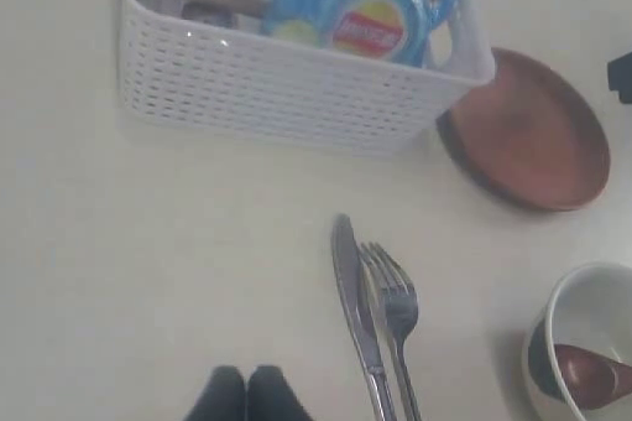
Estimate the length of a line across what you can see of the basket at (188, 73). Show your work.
Real size: about 22.2 cm
Opposite edges: (120, 73), (494, 73)
Size in the image = 494 - 120 = 374 px
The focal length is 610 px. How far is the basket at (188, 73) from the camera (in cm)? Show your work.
Depth = focal length * real size / size in the image = 610 * 22.2 / 374 = 36.2 cm
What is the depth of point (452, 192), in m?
0.449
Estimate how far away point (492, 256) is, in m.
0.431
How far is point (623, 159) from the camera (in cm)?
52.9
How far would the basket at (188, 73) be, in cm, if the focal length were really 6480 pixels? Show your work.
Depth = focal length * real size / size in the image = 6480 * 22.2 / 374 = 384.6 cm
